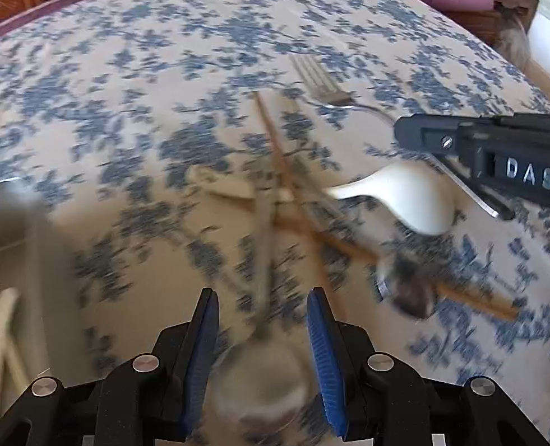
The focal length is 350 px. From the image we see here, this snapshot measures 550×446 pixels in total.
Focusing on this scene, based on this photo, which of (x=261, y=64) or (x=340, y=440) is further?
(x=261, y=64)

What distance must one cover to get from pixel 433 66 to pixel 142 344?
1.203 feet

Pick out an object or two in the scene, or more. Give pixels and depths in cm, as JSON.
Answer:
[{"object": "tabletop", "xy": [209, 17], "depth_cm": 36.0}]

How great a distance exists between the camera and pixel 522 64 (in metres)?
1.252

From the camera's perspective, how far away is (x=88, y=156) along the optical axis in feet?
0.755

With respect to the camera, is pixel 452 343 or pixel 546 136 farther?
pixel 452 343

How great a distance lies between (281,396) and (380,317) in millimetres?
66

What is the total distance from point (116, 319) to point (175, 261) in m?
0.047

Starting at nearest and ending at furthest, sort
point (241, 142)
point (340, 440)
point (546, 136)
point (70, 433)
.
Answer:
point (70, 433), point (546, 136), point (340, 440), point (241, 142)

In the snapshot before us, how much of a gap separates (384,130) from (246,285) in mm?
162

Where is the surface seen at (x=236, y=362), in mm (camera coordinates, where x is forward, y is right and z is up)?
(159, -18, -69)

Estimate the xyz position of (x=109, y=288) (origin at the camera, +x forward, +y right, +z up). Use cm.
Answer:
(17.6, -9.3, -3.8)

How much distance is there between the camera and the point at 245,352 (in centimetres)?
16.2

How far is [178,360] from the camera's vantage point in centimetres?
8.2

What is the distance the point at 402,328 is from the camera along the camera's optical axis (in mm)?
170

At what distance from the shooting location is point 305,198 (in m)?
0.213

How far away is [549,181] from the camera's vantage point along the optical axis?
80 millimetres

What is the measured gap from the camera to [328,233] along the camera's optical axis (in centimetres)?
20.1
